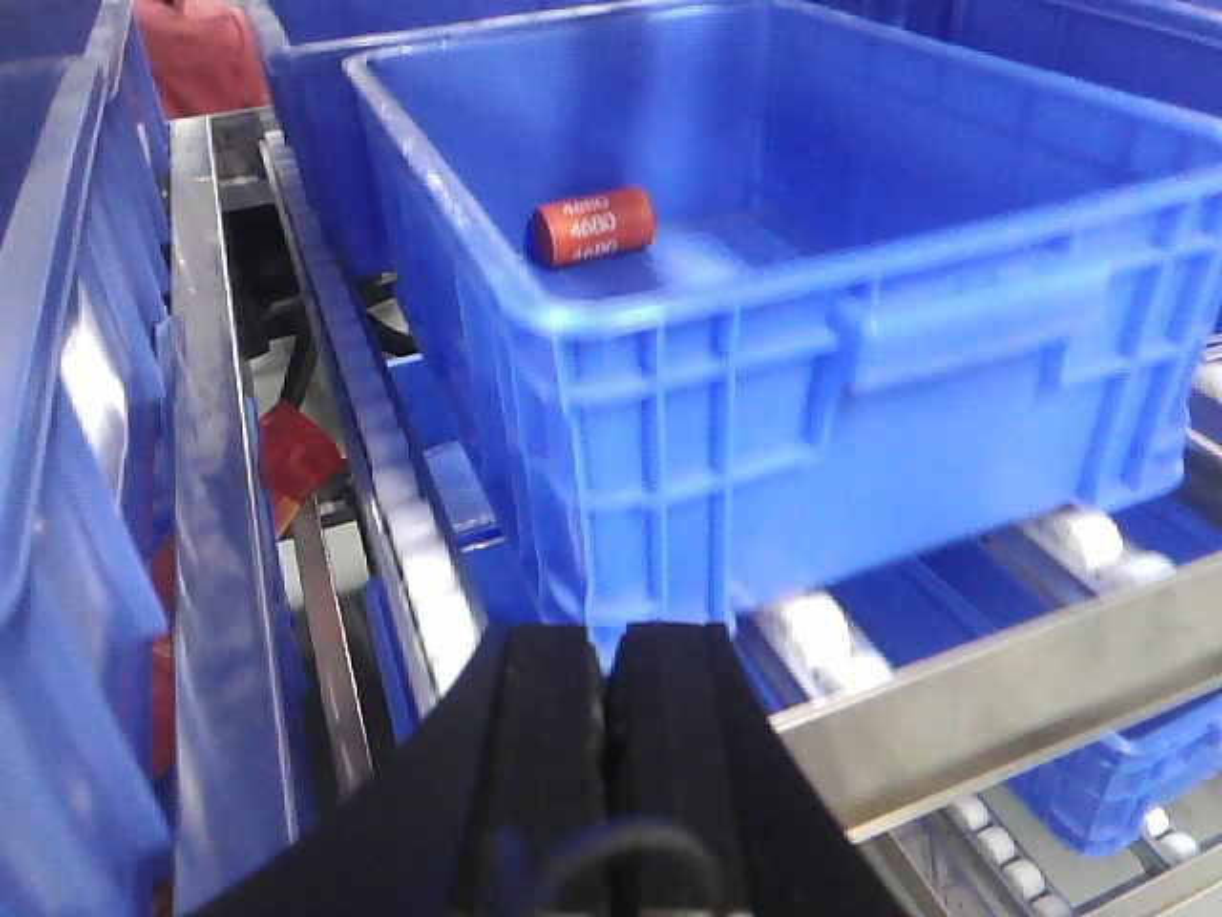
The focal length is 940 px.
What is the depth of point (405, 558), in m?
0.425
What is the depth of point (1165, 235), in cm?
36.5
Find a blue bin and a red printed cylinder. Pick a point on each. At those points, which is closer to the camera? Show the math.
Blue bin: pixel (860, 383), depth ~ 32.9 cm
Red printed cylinder: pixel (592, 226), depth ~ 66.8 cm
Depths: 32.9 < 66.8
Closer to the camera: blue bin
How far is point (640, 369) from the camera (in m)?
0.311
